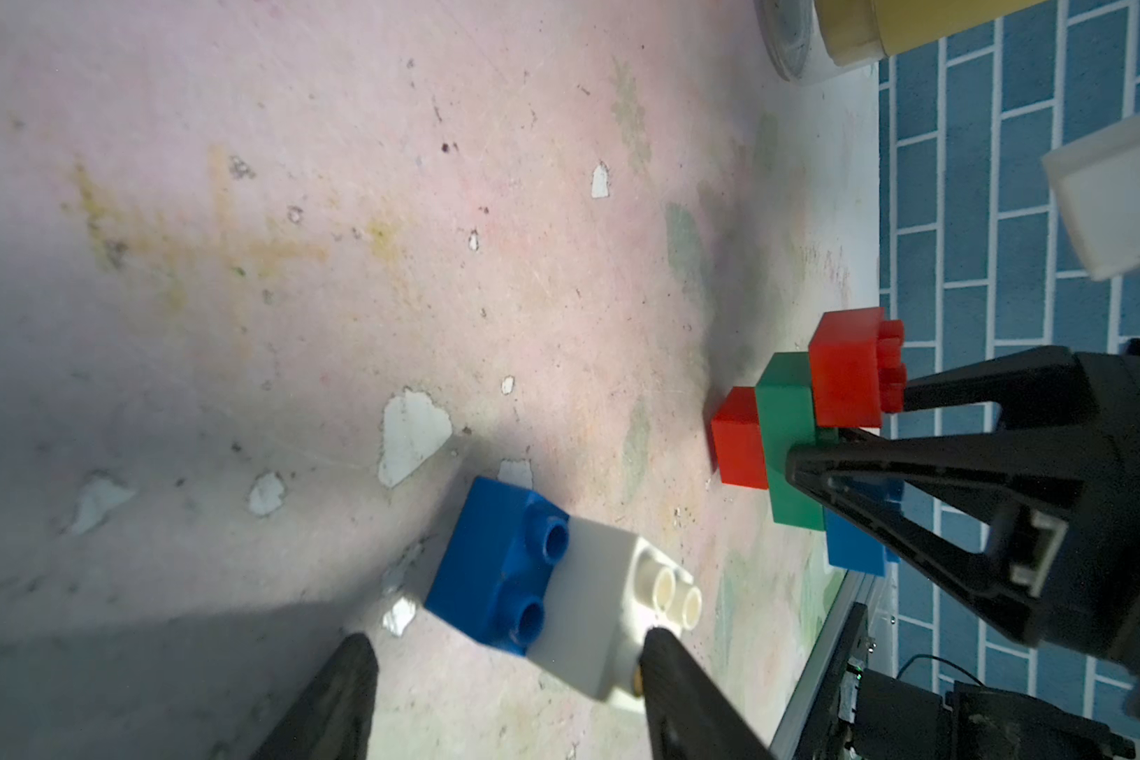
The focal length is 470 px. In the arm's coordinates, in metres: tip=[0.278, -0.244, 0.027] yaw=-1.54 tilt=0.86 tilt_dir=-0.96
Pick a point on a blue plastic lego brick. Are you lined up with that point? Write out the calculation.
Blue plastic lego brick: pixel (509, 540)
Spot straight below the gripper: (506, 637)
Gap right in the image ≈ 0.004 m
Gap up in the image ≈ 0.017 m
Image right, in the arm's axes = (cos(yaw), sin(yaw)) = (cos(-1.54), sin(-1.54)) = (0.031, -1.000)
Image up, in the arm's axes = (-sin(yaw), cos(yaw)) = (1.000, 0.031)
Move = gap right · image right + gap up · image up = 0.004 · (0.031, -1.000) + 0.017 · (1.000, 0.031) = (0.017, -0.003) m
Goal = tip + move = (0.278, -0.244) + (0.017, -0.003) = (0.295, -0.247) m
Distance to move = √(0.017² + (-0.003)²) = 0.017 m
Lined up (within 0.02 m)? 0.017 < 0.02, so yes
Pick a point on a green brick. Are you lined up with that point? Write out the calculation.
Green brick: pixel (783, 394)
Spot straight below the gripper: (506, 637)
Gap right in the image ≈ 0.135 m
Gap up in the image ≈ 0.038 m
Image right, in the arm's axes = (cos(yaw), sin(yaw)) = (cos(-1.54), sin(-1.54)) = (0.031, -1.000)
Image up, in the arm's axes = (-sin(yaw), cos(yaw)) = (1.000, 0.031)
Move = gap right · image right + gap up · image up = 0.135 · (0.031, -1.000) + 0.038 · (1.000, 0.031) = (0.042, -0.134) m
Goal = tip + move = (0.278, -0.244) + (0.042, -0.134) = (0.320, -0.378) m
Distance to move = √(0.042² + (-0.134)²) = 0.140 m
Lined up (within 0.02 m)? 0.140 ≥ 0.02, so no
